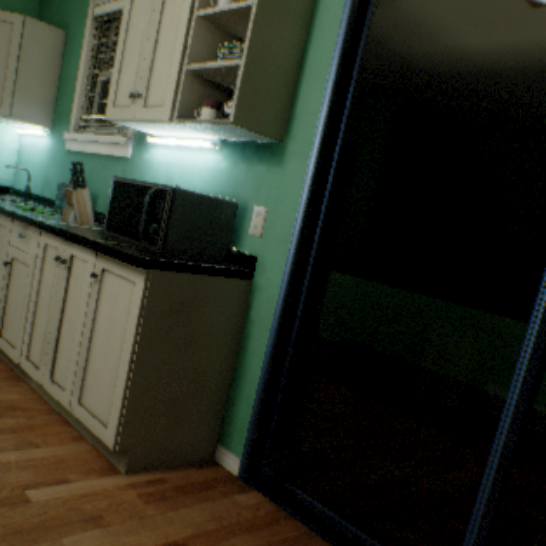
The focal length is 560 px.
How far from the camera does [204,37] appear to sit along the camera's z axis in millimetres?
2468

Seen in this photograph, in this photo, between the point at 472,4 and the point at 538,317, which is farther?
the point at 472,4

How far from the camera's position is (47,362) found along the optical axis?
257cm

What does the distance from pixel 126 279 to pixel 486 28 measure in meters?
2.32

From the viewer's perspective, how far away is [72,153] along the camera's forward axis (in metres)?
3.77

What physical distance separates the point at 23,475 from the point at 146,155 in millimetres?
1840

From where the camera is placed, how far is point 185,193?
2278 mm

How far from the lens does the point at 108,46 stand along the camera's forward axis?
3764mm

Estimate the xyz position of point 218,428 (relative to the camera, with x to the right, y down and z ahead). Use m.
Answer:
(-0.26, 0.72, 2.51)

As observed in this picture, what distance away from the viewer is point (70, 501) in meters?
1.89

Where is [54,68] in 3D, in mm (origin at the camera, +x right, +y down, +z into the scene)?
(-1607, -1480, 3966)

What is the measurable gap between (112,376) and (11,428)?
59cm

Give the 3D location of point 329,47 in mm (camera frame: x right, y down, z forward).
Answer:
(207, -889, 2285)

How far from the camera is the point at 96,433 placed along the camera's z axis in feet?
7.25

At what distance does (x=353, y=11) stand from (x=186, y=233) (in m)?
1.07

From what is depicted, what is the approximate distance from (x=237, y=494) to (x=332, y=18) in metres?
1.96

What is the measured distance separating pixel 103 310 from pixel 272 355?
2.41 feet

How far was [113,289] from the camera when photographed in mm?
2226

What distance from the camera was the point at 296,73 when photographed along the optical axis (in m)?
2.38
